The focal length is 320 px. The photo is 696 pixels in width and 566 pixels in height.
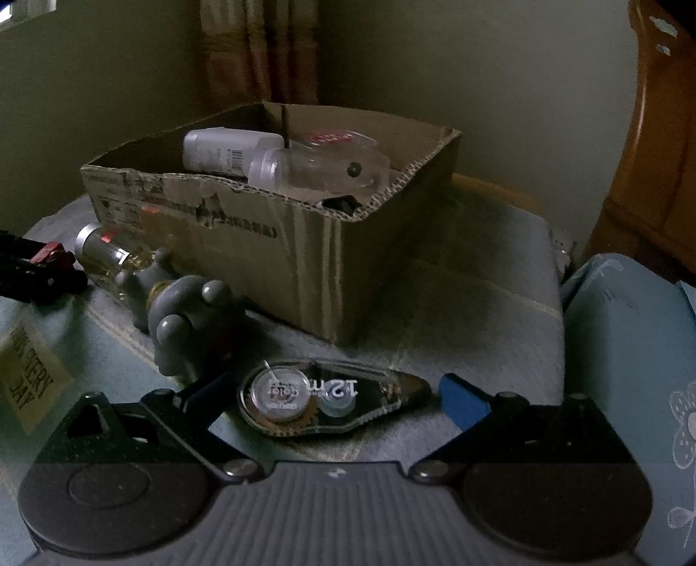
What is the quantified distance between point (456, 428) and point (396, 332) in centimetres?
6.3

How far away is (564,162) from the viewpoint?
559 mm

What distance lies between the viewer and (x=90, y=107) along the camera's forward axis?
39.4 cm

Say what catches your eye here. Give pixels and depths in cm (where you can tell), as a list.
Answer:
- blue pillow [631, 348]
- clear bottle [322, 168]
- clear correction tape dispenser [331, 401]
- cardboard box [261, 244]: 14.2 cm
- wooden headboard [653, 153]

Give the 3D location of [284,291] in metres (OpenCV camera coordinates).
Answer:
(-0.025, -0.004, 0.154)

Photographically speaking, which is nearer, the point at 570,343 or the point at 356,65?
the point at 570,343

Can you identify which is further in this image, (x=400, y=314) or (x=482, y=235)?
(x=482, y=235)

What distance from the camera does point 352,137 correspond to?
0.909 ft

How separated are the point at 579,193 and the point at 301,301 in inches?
30.16

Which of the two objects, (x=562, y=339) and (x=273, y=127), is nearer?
(x=562, y=339)

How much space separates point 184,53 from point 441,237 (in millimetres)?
684

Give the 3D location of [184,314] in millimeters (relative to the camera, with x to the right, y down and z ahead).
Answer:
(-69, 7, 136)

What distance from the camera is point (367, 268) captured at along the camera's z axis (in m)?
0.149

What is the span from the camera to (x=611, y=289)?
365 millimetres

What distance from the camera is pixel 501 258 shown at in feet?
0.770

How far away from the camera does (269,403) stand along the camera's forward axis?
134 millimetres

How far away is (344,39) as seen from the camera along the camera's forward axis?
0.655 m

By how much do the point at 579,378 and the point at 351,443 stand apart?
1.209 feet
